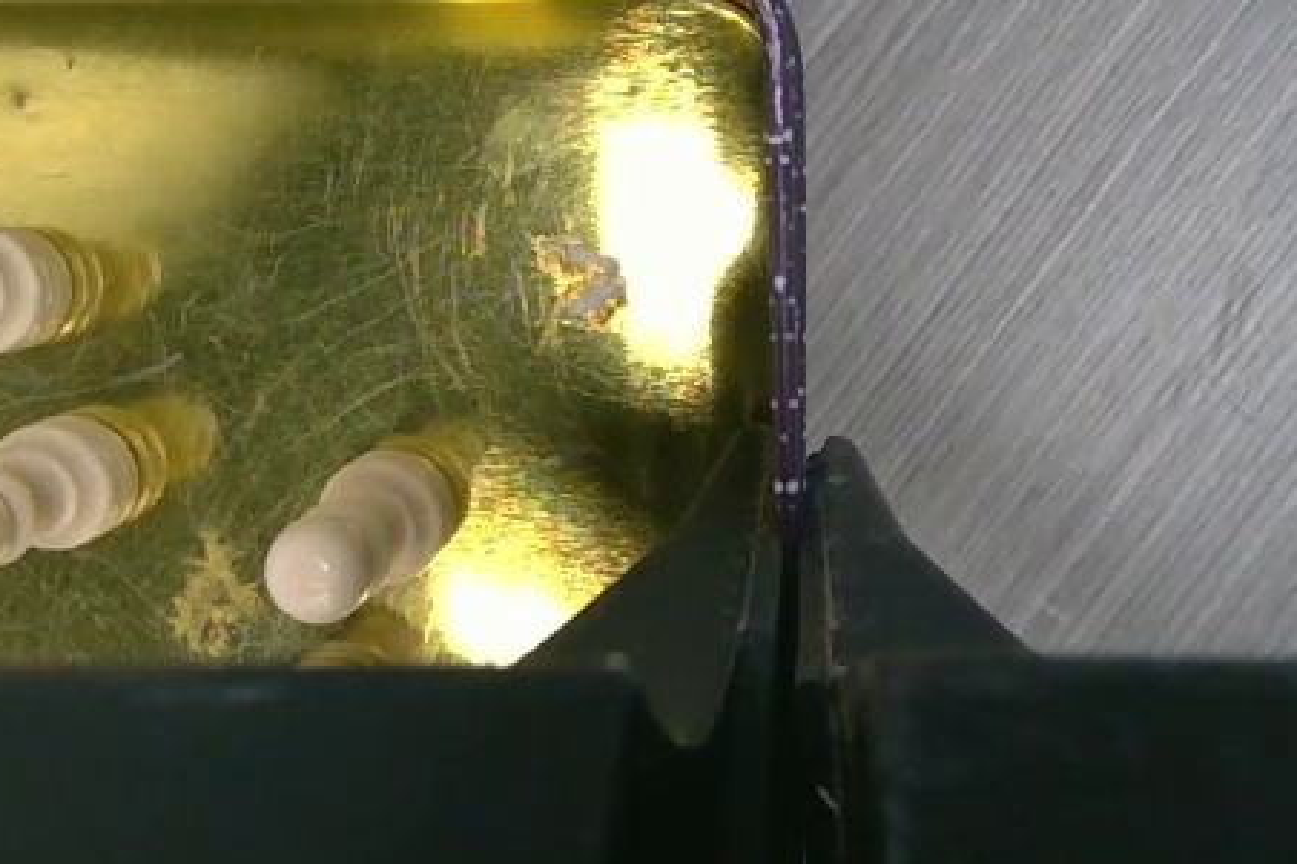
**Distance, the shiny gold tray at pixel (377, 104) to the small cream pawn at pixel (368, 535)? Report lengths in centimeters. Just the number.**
5.6

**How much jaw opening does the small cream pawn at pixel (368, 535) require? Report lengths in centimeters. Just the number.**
1.4

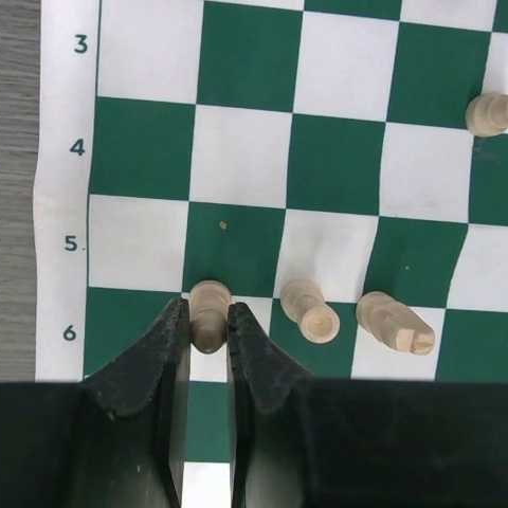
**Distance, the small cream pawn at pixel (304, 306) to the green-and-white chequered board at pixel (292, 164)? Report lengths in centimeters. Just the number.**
5.5

